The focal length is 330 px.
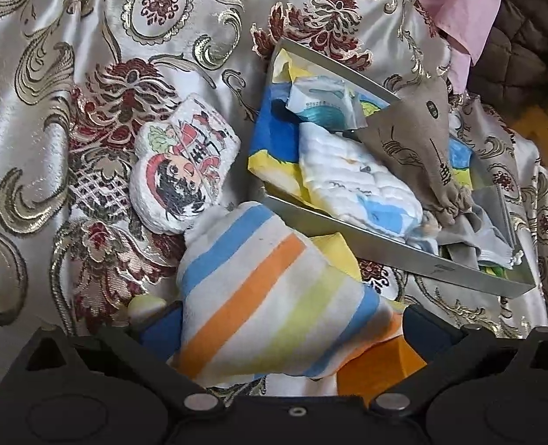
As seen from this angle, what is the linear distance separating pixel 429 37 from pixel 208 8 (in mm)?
368

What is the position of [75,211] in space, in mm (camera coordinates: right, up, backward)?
(-101, 6, -143)

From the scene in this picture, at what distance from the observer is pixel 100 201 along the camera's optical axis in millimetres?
155

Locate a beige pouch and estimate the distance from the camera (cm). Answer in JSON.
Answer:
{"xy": [421, 133], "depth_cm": 23.6}

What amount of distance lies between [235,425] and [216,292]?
3.15 inches

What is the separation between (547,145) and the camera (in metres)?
0.498

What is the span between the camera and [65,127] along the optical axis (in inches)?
5.63

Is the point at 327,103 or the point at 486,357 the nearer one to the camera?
the point at 486,357

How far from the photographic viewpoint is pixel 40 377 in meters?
0.057

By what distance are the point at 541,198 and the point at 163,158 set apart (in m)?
0.554

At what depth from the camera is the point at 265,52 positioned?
338 millimetres

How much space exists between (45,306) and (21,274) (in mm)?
18

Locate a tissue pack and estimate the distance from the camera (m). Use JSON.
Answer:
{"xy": [320, 96], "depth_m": 0.276}

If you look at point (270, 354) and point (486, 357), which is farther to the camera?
point (270, 354)

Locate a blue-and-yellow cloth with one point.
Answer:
(277, 138)

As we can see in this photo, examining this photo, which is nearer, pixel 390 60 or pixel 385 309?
pixel 385 309

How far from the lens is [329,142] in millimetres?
276

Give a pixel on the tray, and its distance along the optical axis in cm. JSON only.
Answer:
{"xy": [399, 249], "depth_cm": 22.8}

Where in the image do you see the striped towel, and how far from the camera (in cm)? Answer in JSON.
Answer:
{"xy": [259, 299], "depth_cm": 13.5}

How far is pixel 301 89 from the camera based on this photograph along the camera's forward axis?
26.9cm

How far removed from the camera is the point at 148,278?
156 millimetres

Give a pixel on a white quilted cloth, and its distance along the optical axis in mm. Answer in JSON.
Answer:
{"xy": [355, 181], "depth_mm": 250}

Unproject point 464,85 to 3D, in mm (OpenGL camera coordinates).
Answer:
(382, 283, -541)
